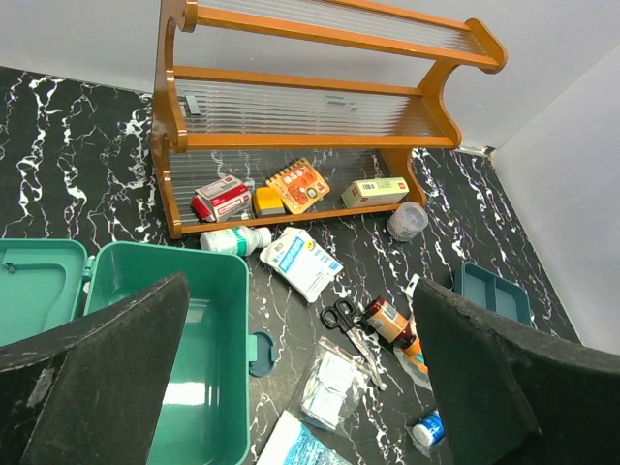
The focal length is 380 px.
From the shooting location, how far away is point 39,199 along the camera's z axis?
50.9 cm

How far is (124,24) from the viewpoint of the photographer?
1.928 ft

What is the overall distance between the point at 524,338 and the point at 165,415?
17.61 inches

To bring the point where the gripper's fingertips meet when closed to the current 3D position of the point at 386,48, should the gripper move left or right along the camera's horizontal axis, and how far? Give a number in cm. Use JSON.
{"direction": "right", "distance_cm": 10.6}

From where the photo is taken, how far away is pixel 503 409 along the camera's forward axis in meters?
0.081

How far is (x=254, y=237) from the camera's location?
55.7 cm

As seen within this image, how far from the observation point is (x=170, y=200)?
1.759 feet

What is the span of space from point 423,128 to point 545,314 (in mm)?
464

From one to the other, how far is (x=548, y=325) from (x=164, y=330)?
84.2 cm

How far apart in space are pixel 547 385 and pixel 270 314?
49.7cm

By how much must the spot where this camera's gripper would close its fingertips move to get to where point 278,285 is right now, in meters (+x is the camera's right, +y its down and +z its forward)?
(-0.035, 0.057, 0.428)

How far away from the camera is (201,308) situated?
0.512 meters

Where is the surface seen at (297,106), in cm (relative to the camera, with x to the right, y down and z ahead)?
(-0.8, -19.5, 57.3)

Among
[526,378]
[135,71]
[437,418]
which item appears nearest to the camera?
[526,378]

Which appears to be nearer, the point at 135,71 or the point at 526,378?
the point at 526,378

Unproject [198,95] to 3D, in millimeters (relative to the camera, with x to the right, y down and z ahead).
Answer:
(-140, -186, 504)

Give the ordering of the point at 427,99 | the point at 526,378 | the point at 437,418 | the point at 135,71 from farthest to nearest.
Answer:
1. the point at 427,99
2. the point at 135,71
3. the point at 437,418
4. the point at 526,378

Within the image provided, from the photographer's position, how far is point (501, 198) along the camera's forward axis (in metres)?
0.927

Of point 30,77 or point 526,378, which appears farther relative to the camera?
point 30,77

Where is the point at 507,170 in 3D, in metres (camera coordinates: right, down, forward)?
(0.546, -0.174, 1.008)

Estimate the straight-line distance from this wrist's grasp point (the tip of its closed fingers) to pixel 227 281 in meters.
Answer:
0.337

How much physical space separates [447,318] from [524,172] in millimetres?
1011

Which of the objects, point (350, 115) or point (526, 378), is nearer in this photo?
point (526, 378)

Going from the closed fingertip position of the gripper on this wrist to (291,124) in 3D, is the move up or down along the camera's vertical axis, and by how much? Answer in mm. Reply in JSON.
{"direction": "up", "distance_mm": 179}

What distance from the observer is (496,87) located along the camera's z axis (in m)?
0.850

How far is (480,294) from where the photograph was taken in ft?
2.368

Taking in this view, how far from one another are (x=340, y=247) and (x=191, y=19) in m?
0.414
